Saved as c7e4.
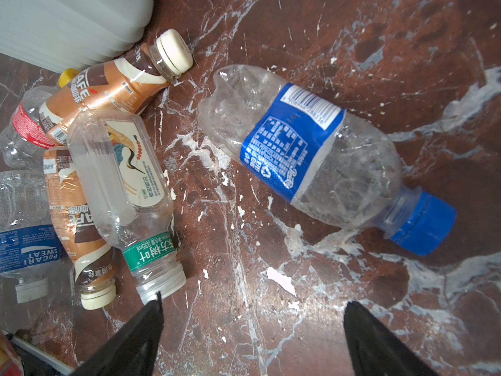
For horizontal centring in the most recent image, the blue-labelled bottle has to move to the left.
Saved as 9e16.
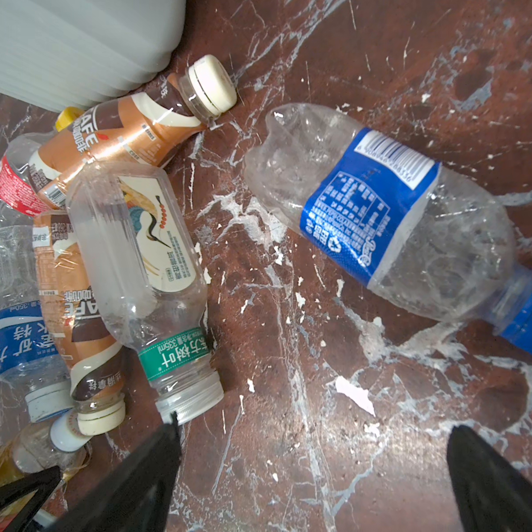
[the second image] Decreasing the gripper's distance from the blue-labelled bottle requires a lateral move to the right.
